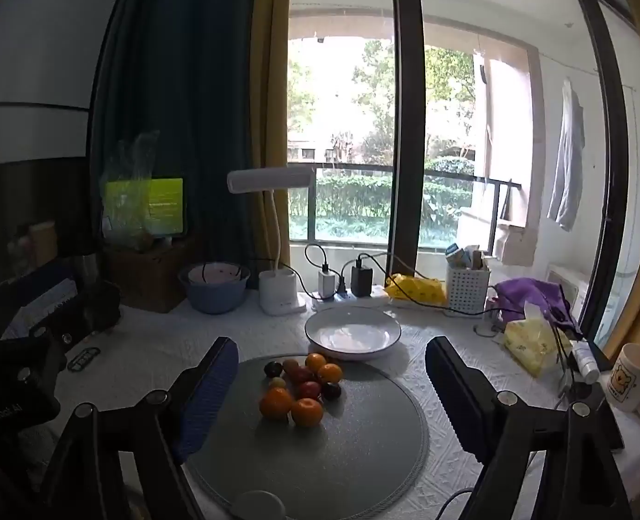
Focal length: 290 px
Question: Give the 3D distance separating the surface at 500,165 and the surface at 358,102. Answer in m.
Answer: 1.70

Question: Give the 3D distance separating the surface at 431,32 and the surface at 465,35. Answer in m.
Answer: 0.27

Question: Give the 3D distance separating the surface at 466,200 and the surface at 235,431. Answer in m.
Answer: 2.27

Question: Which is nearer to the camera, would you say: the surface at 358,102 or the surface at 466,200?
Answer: surface at 358,102

